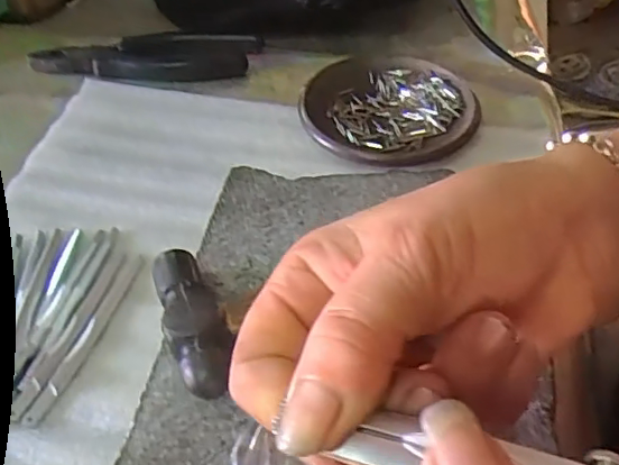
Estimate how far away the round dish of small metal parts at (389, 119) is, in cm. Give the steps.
Edges: (298, 112), (481, 112)
Real size parallel to the image plane: about 12.2 cm
Size in pixels = 481 - 298 = 183 px
Focal length: about 640 px
Distance = focal length * real size / size in pixels = 640 * 12.2 / 183 = 42.7 cm
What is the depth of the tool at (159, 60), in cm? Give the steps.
Edges: (28, 54), (259, 52)
Real size parallel to the image plane: about 17.3 cm
Size in pixels = sqrt((259 - 28)^2 + (54 - 52)^2) = 231 px
Distance = focal length * real size / size in pixels = 640 * 17.3 / 231 = 47.9 cm
